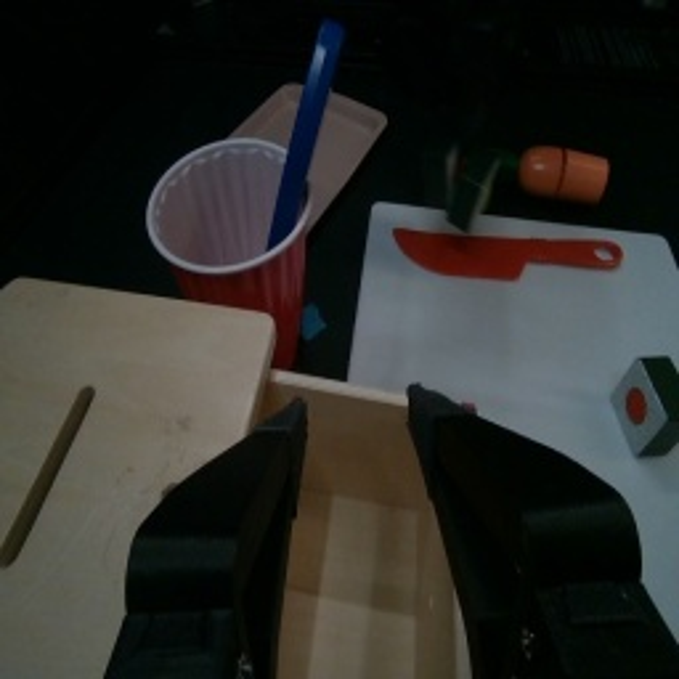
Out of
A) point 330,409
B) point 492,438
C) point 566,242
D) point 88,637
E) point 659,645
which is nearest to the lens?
point 659,645

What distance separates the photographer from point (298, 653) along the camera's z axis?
203mm

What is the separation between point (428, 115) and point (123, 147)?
340mm

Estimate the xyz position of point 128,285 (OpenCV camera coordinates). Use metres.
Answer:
(-0.179, -0.039, 0.343)

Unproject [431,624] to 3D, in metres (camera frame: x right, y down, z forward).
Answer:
(0.039, 0.089, 0.175)

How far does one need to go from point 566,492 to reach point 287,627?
0.17m

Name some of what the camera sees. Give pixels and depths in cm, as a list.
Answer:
- wooden box (133, 399): 16.5 cm

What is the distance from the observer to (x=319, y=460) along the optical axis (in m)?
0.22

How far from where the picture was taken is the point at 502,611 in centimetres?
9.9

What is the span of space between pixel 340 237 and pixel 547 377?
0.19 meters

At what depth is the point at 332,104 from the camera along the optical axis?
468 mm

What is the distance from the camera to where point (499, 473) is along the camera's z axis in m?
0.08

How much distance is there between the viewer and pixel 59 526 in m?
0.14

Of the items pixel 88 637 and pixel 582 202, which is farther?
pixel 582 202

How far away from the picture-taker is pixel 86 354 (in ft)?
0.58

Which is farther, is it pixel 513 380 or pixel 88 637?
pixel 513 380

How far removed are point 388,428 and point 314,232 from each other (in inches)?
8.34

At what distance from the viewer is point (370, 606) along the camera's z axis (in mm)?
214
